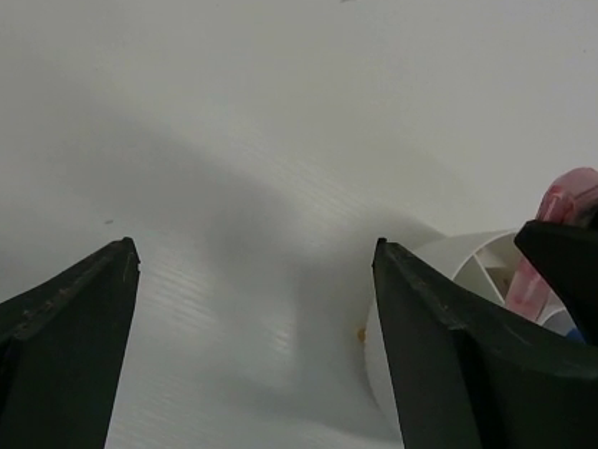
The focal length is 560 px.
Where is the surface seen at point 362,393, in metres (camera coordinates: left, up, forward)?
(-0.042, -0.112, 0.384)

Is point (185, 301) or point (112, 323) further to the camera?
point (185, 301)

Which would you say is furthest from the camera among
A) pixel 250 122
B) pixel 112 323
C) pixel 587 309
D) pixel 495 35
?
pixel 495 35

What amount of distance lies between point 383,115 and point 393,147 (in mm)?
24

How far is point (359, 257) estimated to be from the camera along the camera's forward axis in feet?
1.287

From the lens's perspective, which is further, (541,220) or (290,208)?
(290,208)

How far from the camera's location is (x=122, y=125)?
0.337 m

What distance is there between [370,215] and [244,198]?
0.305ft

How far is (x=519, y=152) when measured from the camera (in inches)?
17.96

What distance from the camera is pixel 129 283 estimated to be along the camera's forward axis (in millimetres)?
146

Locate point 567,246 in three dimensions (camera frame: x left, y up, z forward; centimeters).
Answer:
(-9.3, -0.7, 19.7)

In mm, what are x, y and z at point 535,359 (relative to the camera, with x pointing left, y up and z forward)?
(-30, -17, 72)

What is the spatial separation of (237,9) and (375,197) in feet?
0.530

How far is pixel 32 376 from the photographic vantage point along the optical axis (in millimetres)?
88

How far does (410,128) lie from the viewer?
16.47 inches

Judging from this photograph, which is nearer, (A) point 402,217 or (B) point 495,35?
(A) point 402,217

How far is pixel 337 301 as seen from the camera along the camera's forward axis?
383mm

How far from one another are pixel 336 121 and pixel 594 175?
0.214 metres

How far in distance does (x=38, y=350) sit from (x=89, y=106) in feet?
0.890

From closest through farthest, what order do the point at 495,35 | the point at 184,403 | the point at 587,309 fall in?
the point at 587,309
the point at 184,403
the point at 495,35

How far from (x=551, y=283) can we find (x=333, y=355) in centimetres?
19.2

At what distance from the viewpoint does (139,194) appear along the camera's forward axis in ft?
1.110

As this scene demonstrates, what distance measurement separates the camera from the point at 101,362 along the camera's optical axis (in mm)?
123
